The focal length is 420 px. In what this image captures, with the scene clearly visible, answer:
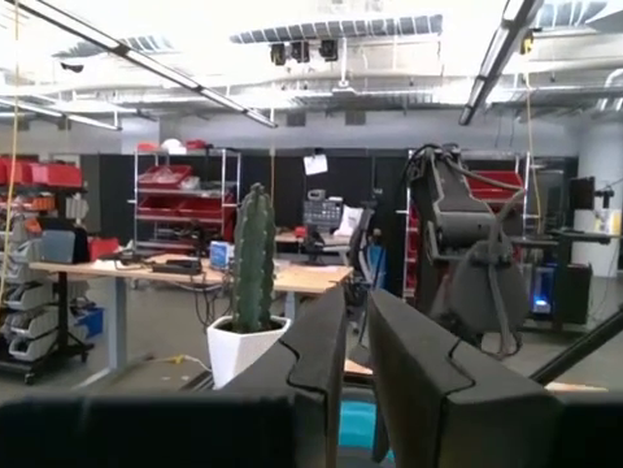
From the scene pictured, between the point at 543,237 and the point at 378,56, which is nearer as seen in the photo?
the point at 543,237

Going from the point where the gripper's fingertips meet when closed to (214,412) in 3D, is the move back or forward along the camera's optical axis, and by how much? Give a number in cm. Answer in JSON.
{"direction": "back", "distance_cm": 7.4}

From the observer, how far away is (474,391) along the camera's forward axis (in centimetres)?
5.7

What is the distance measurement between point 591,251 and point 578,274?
1.272 ft

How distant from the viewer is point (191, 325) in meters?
3.81

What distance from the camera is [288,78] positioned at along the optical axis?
4515 mm

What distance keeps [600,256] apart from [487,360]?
15.000 feet

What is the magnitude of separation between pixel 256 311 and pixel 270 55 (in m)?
4.06

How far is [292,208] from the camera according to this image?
4.86 metres

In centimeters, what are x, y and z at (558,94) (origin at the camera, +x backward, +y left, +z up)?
(-450.9, -269.6, 152.1)

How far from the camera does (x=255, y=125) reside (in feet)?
16.82

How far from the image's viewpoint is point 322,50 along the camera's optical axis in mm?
3984

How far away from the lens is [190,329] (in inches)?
146.66

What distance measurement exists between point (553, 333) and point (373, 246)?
70.70 inches

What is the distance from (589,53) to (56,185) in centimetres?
465.4

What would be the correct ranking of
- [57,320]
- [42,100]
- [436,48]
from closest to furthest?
[57,320] < [436,48] < [42,100]

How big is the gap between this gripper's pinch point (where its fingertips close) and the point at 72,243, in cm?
272.5

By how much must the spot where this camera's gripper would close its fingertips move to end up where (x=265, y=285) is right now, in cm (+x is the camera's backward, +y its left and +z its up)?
(-58.7, 8.8, -6.5)

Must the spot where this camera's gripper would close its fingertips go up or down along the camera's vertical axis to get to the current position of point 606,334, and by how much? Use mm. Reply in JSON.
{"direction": "down", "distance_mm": 137}

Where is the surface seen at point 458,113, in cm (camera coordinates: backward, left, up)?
(-484.2, -171.0, 139.2)

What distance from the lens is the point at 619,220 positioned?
3.42m

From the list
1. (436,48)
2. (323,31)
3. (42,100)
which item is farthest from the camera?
(42,100)

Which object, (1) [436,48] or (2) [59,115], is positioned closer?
(1) [436,48]

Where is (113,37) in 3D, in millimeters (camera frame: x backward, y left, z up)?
(-3551, 1664, 1655)

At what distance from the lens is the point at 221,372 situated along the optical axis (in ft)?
2.23

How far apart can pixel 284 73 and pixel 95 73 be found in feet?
7.38
